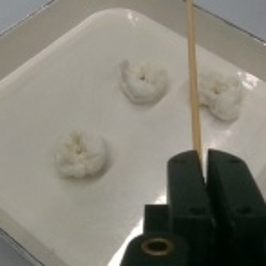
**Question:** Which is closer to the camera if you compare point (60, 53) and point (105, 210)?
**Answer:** point (105, 210)

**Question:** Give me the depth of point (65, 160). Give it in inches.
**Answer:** 7

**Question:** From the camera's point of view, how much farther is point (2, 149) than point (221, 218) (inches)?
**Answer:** 4

